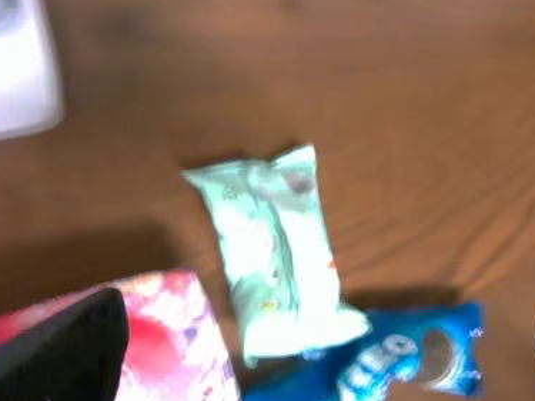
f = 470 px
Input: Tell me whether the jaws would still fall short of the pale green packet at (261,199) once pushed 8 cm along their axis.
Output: yep
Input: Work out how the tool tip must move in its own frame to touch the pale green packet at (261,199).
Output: Go 3.6 cm to the left, 6.2 cm down and 14.3 cm forward.
